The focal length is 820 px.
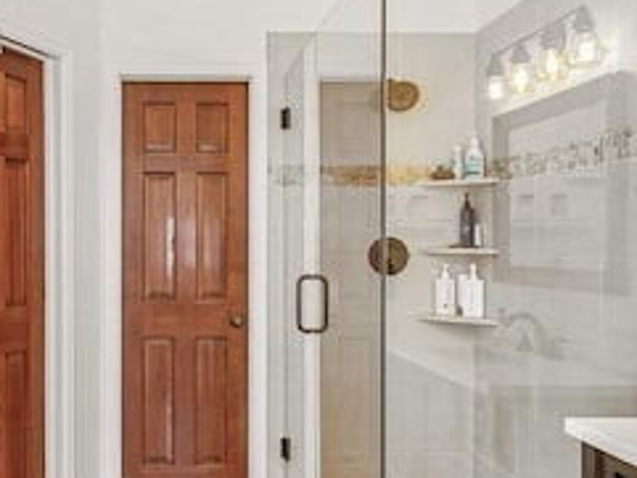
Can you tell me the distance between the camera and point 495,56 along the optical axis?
2897 mm

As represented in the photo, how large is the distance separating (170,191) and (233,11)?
85 centimetres

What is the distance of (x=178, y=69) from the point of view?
141 inches

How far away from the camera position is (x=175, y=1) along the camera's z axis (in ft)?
11.8

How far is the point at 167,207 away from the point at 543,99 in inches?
66.2

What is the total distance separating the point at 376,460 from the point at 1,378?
1431mm

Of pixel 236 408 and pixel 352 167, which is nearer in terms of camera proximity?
pixel 352 167

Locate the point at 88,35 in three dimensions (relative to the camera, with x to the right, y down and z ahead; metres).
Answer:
(-1.00, -0.88, 3.42)

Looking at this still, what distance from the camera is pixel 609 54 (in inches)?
98.3

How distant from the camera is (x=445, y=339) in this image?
283 centimetres

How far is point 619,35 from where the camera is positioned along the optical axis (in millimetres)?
2457

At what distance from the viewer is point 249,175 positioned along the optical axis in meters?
3.69

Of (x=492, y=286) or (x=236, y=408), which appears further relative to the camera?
(x=236, y=408)

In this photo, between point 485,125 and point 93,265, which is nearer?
point 485,125

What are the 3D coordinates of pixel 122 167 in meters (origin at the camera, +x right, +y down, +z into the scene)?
(-0.88, -0.32, 3.57)

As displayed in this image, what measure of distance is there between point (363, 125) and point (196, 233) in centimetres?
121

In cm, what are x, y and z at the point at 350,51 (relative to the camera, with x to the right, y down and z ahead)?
(9, -63, 279)

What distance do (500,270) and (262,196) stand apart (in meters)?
1.23

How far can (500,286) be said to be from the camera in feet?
9.26

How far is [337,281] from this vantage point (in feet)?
9.89

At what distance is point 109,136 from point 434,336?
66.2 inches
